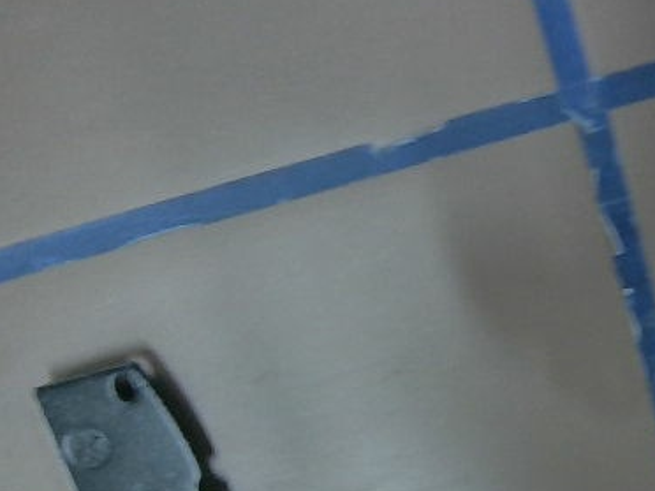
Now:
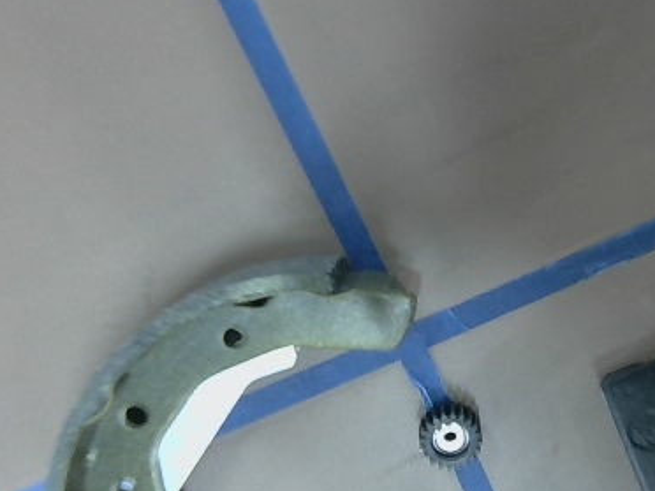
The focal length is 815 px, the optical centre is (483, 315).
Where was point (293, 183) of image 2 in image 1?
out of view
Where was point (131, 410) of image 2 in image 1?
out of view
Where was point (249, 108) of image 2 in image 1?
out of view
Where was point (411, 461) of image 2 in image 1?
out of view
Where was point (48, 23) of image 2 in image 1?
out of view
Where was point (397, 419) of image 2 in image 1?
out of view
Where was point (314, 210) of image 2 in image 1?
out of view
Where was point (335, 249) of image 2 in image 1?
out of view
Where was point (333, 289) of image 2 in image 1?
out of view
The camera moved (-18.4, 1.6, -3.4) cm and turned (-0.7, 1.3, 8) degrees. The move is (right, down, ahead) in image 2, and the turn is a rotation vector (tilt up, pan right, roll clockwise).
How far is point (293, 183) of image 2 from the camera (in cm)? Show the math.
In image 1: out of view, so can't triangulate
Depth ≈ 27.3 cm
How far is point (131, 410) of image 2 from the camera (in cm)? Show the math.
In image 1: out of view, so can't triangulate
Depth ≈ 26.4 cm
